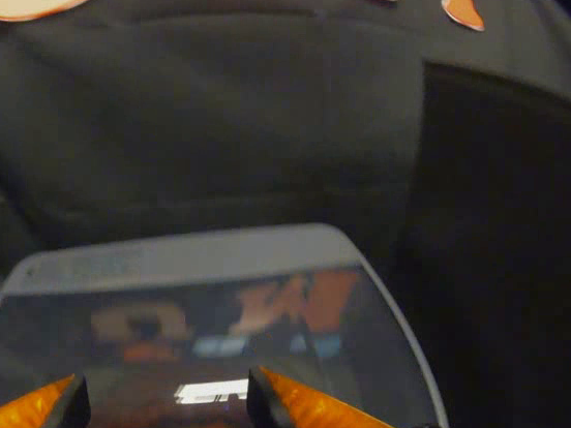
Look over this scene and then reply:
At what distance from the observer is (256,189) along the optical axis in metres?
0.673

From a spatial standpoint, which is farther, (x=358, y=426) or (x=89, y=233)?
(x=89, y=233)

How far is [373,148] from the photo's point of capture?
2.252 ft

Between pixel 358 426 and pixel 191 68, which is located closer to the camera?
pixel 358 426

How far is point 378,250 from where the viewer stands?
0.835m

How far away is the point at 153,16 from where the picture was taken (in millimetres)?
459

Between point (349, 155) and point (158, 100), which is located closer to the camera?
point (158, 100)

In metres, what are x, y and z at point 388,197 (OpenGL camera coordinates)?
(0.241, 0.045, -0.759)

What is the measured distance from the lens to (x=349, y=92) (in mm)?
617

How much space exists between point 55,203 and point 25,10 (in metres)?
0.470

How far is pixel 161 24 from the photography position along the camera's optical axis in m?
0.470

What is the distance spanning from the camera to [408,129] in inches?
27.06

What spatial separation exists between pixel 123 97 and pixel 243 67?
220 millimetres

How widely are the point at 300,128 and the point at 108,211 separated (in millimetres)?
427

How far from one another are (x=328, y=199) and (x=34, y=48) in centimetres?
67.0

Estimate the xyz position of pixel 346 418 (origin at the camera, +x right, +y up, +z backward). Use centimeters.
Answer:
(3.1, -8.6, -10.8)

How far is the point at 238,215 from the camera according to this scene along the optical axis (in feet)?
2.283
